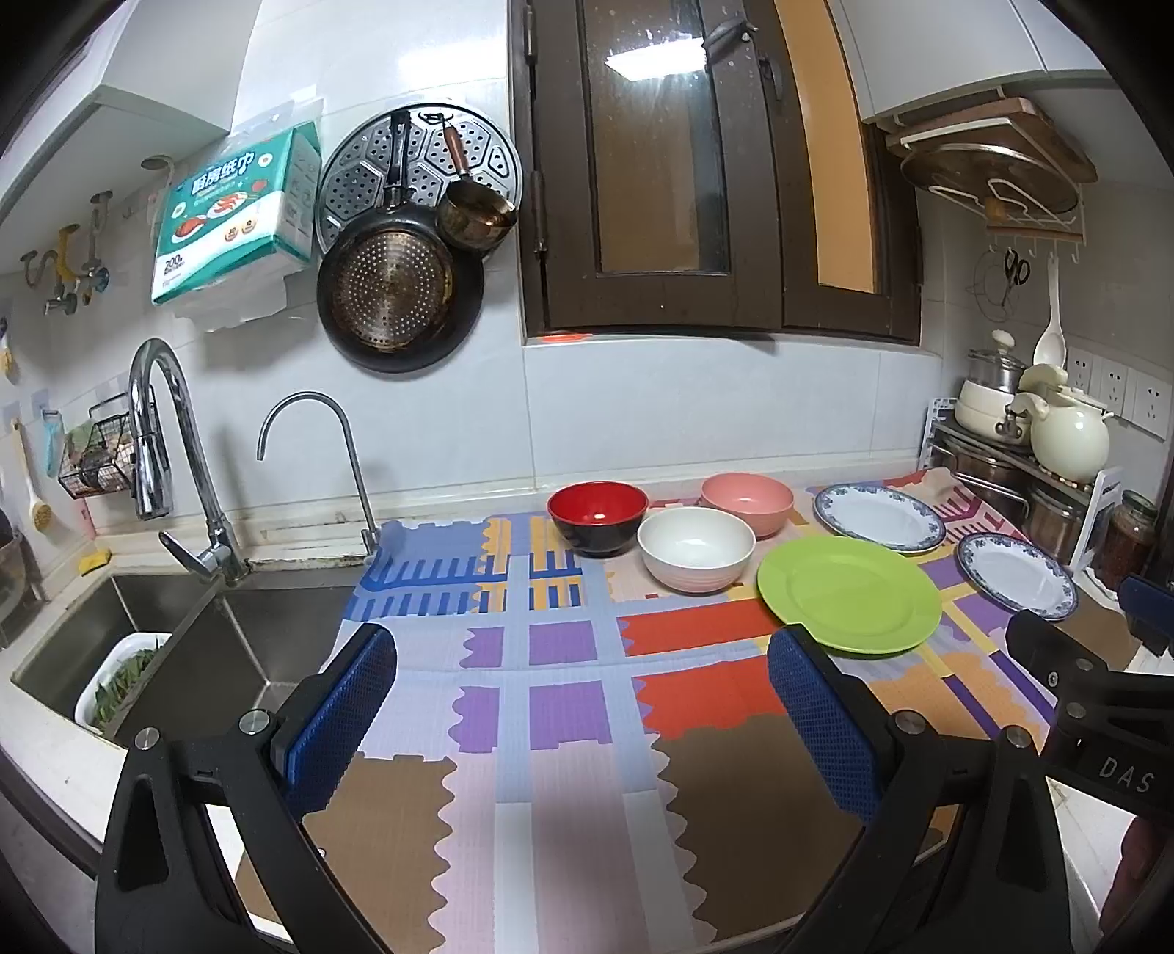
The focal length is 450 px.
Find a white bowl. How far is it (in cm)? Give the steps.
Pixel: (695, 548)
Edges: (641, 550), (752, 550)
Size in pixels = 752 - 641 = 111 px
Real size ≈ 12.4 cm
Distance = focal length × real size / size in pixels = 450 × 12.4 / 111 = 50.3 cm
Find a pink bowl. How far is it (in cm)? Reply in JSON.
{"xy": [756, 498], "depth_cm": 60.6}
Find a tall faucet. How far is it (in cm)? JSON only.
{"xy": [221, 558], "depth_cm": 49.9}
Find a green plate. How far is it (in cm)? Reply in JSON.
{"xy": [862, 597], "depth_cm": 41.7}
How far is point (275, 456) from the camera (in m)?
0.57
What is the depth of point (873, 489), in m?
0.64
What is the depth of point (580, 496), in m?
0.58
